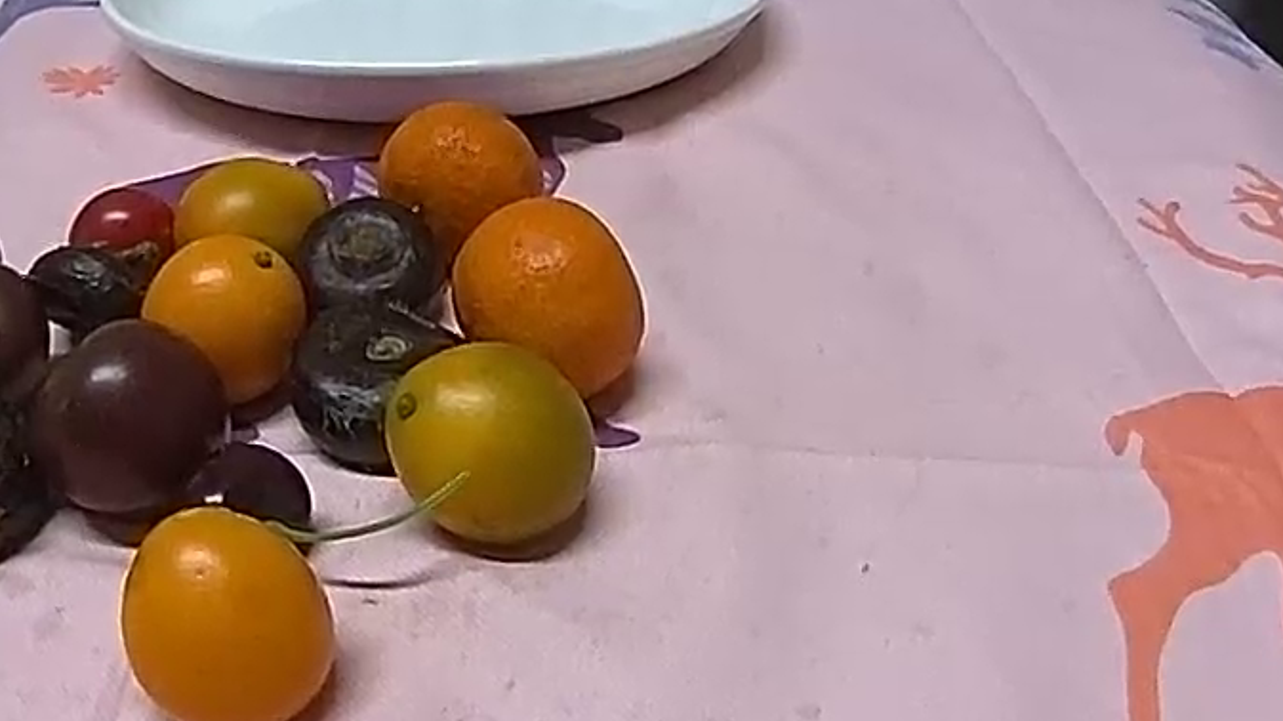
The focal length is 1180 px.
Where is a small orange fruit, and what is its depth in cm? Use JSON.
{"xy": [548, 275], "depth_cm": 24.2}
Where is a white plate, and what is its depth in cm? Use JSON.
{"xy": [334, 0], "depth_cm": 45.7}
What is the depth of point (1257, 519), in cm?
22.8
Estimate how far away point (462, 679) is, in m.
0.205
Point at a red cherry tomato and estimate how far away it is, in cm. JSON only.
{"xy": [122, 216], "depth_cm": 29.1}
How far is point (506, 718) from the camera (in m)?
0.198
